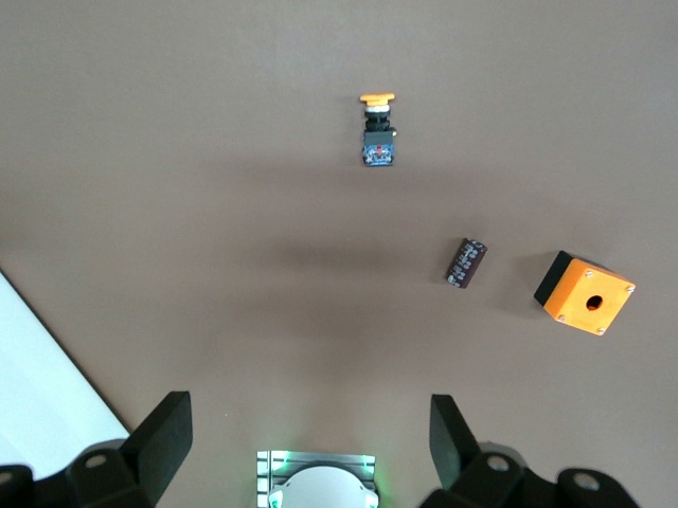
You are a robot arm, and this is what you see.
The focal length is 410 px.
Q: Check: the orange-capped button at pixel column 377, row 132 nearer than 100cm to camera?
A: Yes
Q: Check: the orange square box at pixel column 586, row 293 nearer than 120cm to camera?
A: Yes
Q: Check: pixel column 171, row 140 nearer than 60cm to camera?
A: Yes
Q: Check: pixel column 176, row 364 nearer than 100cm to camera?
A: Yes
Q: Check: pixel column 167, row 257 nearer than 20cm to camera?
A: No
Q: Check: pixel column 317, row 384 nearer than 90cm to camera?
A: Yes
